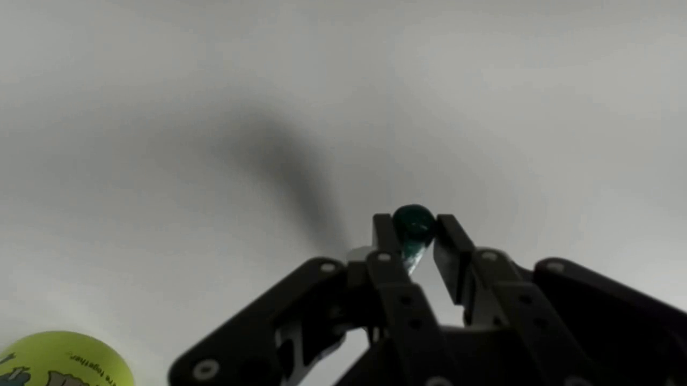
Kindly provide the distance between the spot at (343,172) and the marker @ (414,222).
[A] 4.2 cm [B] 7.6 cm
[B] 7.6 cm
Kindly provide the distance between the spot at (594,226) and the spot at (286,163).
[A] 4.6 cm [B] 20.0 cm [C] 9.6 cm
[B] 20.0 cm
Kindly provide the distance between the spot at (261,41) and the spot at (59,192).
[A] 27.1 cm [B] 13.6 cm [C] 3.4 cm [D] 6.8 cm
[B] 13.6 cm
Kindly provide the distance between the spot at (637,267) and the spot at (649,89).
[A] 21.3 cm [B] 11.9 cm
[B] 11.9 cm
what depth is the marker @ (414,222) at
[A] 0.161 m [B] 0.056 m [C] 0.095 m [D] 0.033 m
[A] 0.161 m
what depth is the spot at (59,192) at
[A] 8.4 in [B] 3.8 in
[A] 8.4 in
